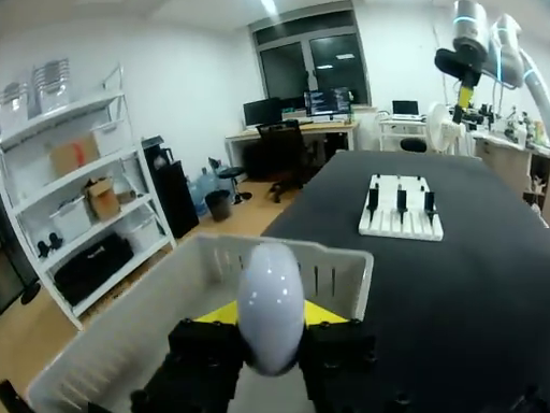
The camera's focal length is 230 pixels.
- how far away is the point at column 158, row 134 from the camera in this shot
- 2.06 m
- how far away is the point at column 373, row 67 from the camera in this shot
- 2.37 m
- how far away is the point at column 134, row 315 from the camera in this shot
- 0.21 m
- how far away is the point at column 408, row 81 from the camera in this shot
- 2.22 m
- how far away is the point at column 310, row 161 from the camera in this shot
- 2.22 m
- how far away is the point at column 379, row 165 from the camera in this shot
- 0.71 m
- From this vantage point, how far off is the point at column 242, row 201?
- 2.59 m
